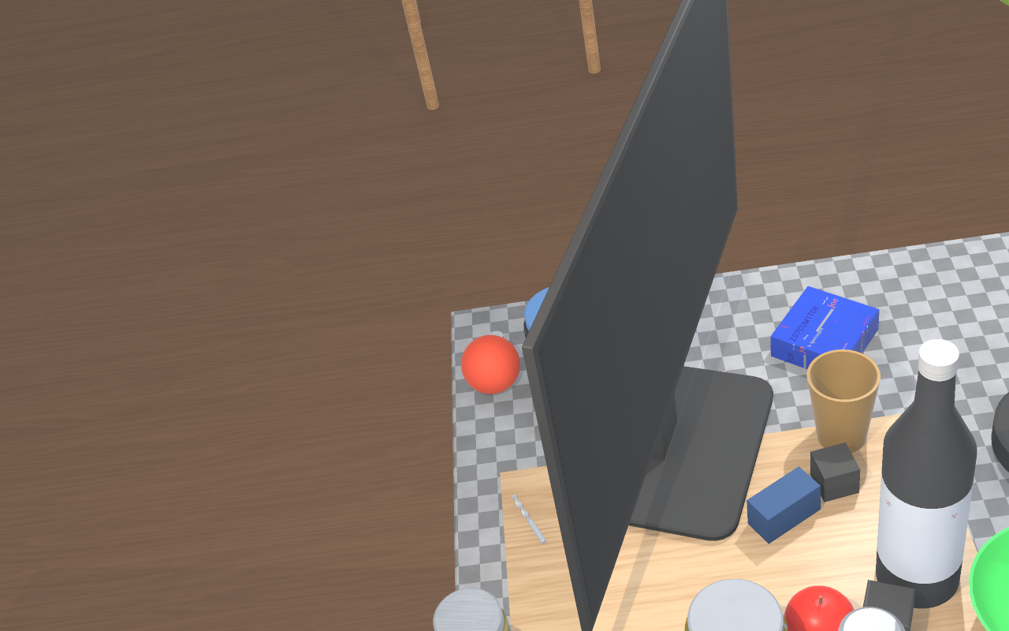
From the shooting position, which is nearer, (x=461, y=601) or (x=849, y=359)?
(x=461, y=601)

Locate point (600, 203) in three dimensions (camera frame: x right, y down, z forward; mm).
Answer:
(73, -86, 1017)

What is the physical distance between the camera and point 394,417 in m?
2.364

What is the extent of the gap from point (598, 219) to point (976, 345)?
0.622 meters

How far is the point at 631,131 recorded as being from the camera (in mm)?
1073

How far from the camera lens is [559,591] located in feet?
4.265

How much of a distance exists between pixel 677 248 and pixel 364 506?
43.48 inches

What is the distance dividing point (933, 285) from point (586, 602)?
63.9 cm

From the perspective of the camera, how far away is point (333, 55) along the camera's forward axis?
10.733ft

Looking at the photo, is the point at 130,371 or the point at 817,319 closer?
the point at 817,319

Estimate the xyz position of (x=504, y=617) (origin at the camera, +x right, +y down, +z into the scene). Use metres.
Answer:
(0.000, 0.259, 1.135)

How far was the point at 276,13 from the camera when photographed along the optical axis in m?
3.465

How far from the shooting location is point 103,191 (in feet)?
9.873

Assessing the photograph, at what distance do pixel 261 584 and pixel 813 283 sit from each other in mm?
1070

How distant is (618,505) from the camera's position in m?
1.187

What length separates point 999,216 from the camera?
2489 millimetres

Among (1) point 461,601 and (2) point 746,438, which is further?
(2) point 746,438
